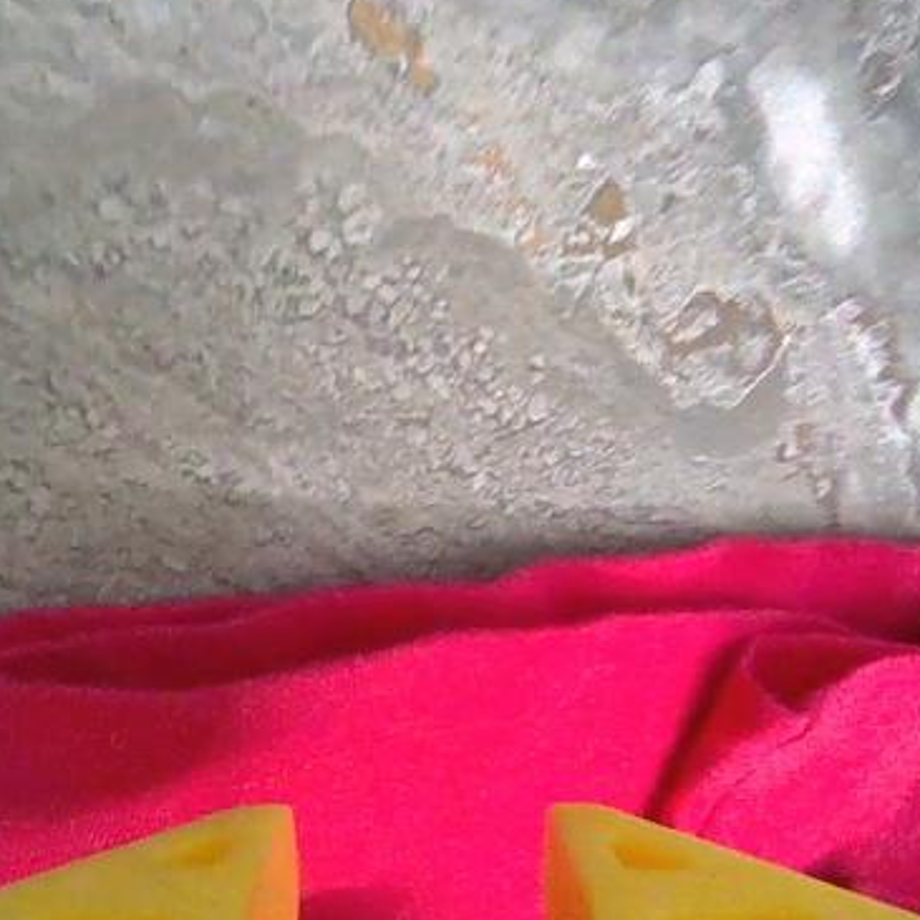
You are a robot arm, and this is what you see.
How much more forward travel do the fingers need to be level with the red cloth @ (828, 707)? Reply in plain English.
Ignoring sideways offset, the red cloth @ (828, 707) is ahead of the fingertips along the gripper's pointing direction by 48 mm.
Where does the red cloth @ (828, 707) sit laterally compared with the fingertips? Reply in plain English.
I need to move sideways to line up with the red cloth @ (828, 707), and the move is 60 mm to the right.
